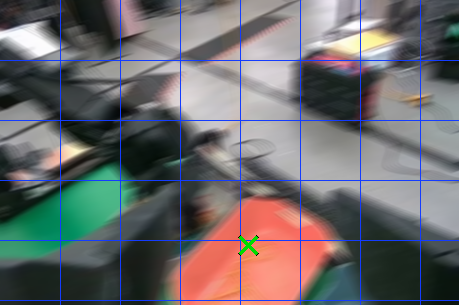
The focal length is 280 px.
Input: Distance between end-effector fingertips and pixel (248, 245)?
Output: 393 millimeters
